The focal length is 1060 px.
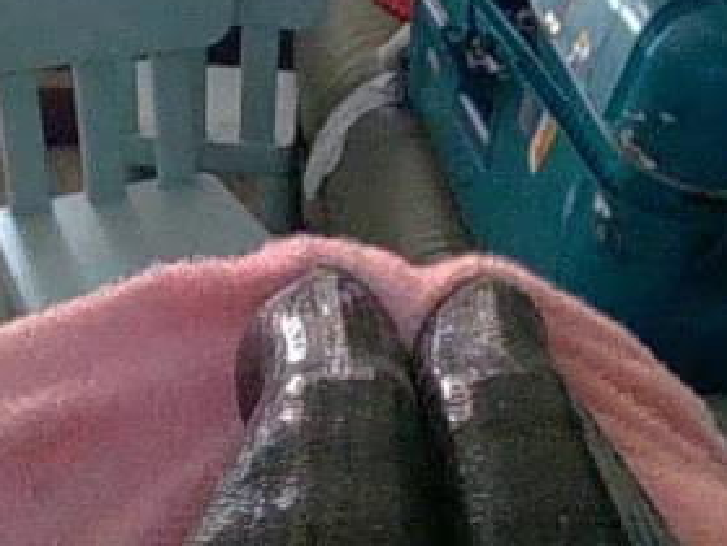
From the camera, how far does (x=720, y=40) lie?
1.882 ft

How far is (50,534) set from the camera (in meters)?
0.099

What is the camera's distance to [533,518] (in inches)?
2.54

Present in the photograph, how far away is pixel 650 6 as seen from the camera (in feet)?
1.983

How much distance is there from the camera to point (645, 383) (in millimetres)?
119

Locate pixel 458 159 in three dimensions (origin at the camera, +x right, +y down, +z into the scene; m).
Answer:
(0.083, -0.100, 0.932)

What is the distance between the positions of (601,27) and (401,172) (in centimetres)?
43.6

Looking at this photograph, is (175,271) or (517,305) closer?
(517,305)

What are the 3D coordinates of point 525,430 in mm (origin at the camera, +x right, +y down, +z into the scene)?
(11, 10, 72)

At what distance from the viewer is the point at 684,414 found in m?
0.118

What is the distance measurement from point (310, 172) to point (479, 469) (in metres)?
1.217

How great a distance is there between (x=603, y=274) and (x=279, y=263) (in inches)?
21.19

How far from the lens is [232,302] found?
0.372 feet

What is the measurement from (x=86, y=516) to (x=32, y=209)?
119.4 cm

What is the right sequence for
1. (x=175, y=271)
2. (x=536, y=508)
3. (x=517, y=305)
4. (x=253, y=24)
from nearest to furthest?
1. (x=536, y=508)
2. (x=517, y=305)
3. (x=175, y=271)
4. (x=253, y=24)

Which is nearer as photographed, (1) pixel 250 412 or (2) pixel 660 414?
(1) pixel 250 412

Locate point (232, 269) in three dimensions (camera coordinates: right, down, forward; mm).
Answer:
(-14, -1, 116)

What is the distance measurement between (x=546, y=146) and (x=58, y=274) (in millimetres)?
632

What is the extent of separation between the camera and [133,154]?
1339mm

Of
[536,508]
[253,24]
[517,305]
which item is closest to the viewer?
[536,508]

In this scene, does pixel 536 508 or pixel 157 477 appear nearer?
pixel 536 508

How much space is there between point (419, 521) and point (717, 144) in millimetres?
556

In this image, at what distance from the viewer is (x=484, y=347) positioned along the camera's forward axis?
3.34 inches
